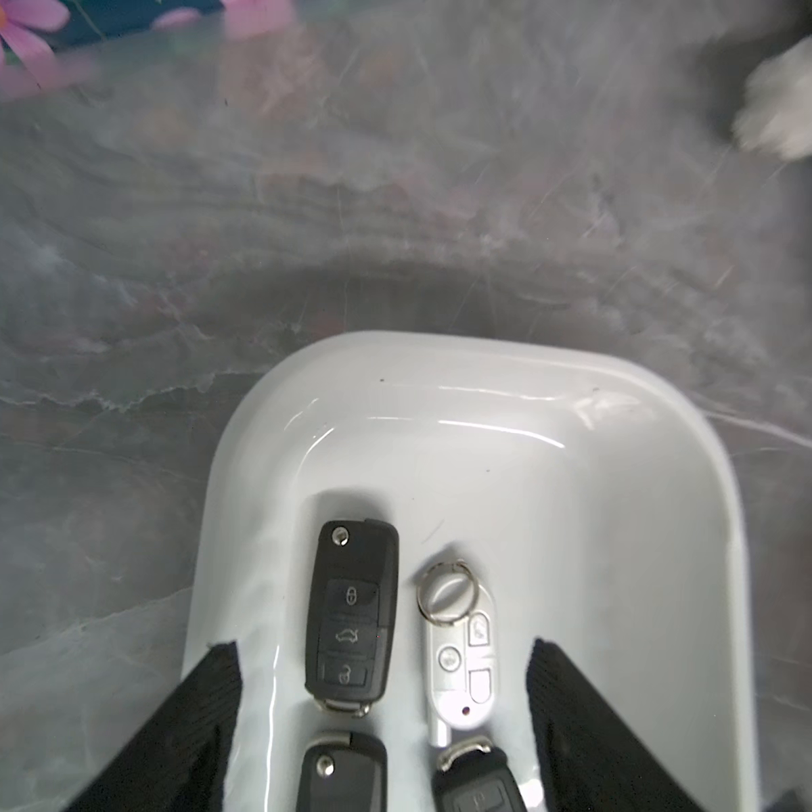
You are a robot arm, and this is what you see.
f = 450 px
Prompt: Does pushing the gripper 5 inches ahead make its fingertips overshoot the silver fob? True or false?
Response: true

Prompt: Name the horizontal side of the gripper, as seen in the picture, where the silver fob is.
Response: right

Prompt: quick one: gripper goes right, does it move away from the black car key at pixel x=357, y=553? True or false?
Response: true

